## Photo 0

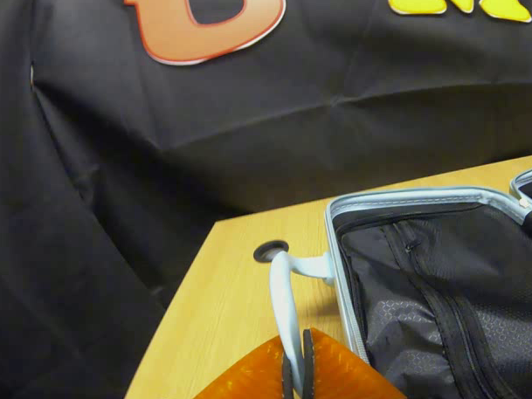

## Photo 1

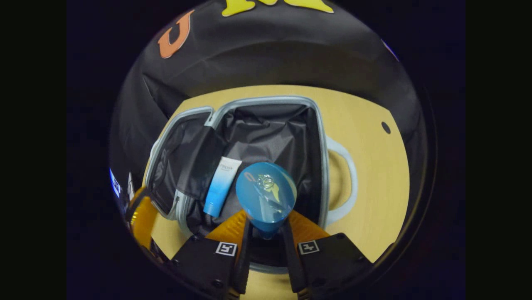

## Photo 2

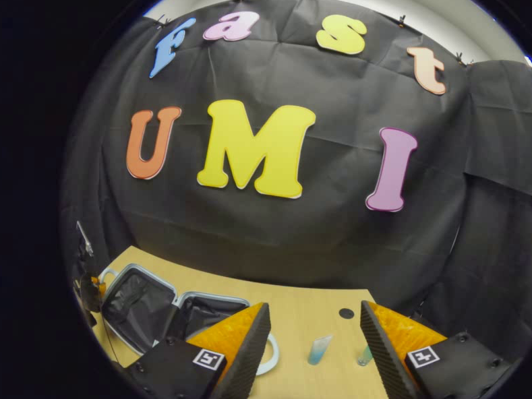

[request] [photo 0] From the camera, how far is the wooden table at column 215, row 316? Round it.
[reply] Estimated at 27 centimeters.
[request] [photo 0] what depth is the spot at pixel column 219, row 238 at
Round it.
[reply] I'd say 45 centimeters.
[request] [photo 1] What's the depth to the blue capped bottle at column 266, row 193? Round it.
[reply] 8 centimeters.
